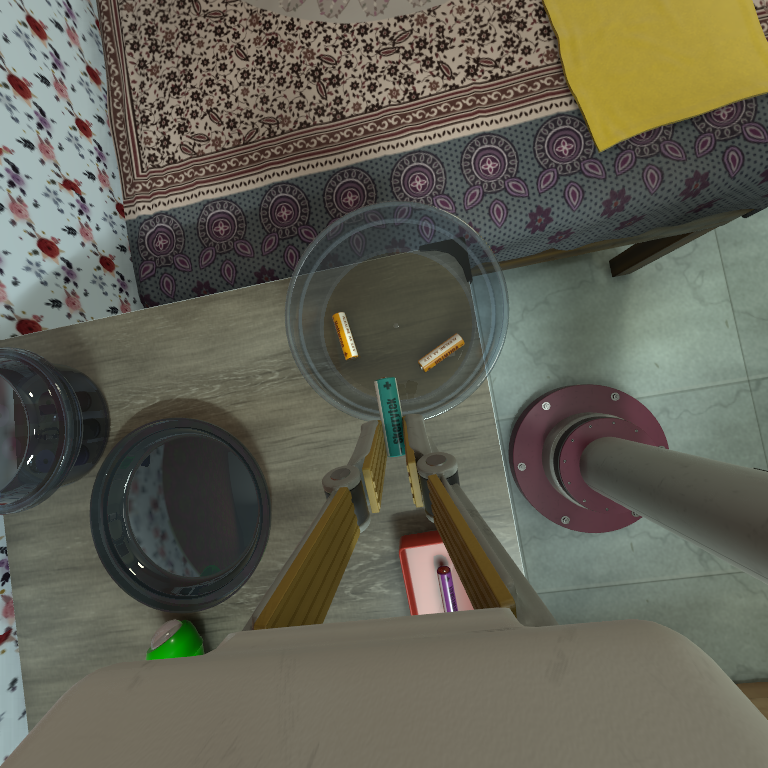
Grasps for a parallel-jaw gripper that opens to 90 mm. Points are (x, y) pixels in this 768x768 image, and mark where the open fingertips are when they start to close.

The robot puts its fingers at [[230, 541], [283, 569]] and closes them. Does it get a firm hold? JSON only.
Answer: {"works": true}

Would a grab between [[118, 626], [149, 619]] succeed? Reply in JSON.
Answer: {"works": false, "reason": "misses"}

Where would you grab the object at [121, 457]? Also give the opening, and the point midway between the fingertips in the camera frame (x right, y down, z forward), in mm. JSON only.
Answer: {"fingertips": [[217, 569], [233, 602]], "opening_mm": 40, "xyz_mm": [-176, 223, 314]}

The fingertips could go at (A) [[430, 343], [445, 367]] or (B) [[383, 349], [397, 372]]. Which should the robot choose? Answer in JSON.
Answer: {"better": "A", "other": "misses"}

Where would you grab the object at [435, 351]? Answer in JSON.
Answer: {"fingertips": [[429, 340], [449, 367]]}

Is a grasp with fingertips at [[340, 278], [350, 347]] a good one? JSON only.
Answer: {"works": false, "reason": "finger_hits_object"}

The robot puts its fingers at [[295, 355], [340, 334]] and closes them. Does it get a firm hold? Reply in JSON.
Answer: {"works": false, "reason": "finger_hits_object"}

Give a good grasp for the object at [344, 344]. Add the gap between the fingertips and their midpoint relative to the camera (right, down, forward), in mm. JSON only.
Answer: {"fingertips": [[331, 343], [362, 332]], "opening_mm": 36, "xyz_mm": [-40, -50, 309]}

